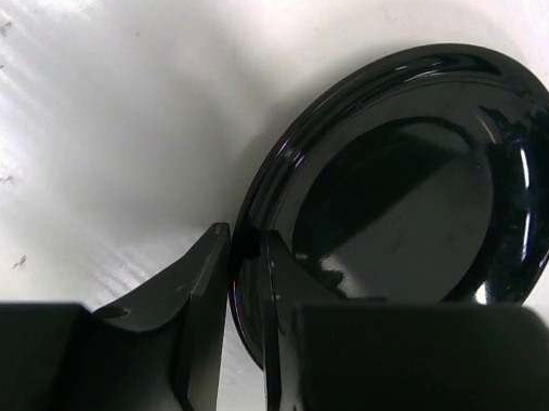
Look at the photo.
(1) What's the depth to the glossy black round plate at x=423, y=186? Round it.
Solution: I'd estimate 17 cm.
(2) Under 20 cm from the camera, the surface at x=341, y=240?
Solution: yes
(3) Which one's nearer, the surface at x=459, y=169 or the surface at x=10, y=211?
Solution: The surface at x=10, y=211, by the look of it.
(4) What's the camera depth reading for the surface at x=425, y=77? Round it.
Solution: I'd estimate 15 cm.
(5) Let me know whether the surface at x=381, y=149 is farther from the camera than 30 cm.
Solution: no
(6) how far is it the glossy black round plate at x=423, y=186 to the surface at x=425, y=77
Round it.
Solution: I'd say 4 cm.
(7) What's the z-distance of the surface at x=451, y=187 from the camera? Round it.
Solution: Depth: 17 cm.
